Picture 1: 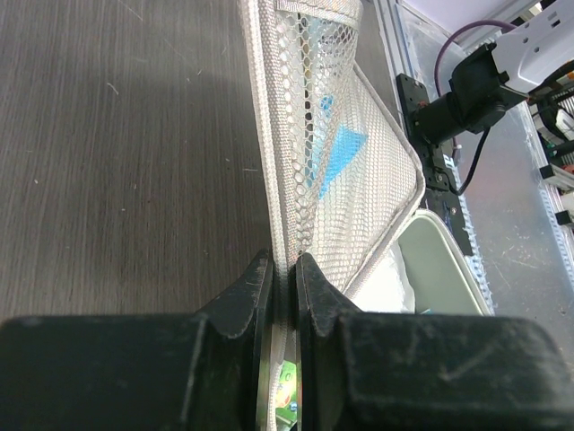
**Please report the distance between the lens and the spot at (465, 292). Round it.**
Somewhere near 14 inches.

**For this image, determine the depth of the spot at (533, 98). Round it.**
That's 138 inches.

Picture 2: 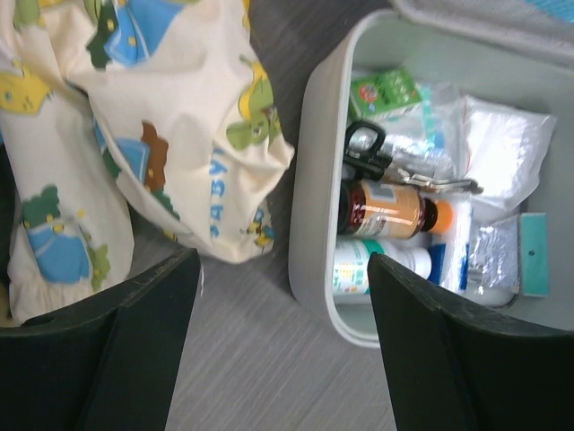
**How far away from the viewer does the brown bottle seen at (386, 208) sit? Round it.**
Close to 10 inches.

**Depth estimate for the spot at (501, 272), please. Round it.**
Close to 13 inches.

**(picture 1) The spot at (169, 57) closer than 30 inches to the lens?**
Yes

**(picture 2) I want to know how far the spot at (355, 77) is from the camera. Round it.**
I'd say 11 inches.

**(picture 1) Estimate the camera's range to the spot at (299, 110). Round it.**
It's 6 inches away.

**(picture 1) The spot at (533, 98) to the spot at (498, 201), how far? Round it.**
I'd say 147 inches.

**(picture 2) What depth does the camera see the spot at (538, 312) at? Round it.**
The spot at (538, 312) sits about 13 inches away.

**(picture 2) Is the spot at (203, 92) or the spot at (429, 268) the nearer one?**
The spot at (203, 92) is closer.

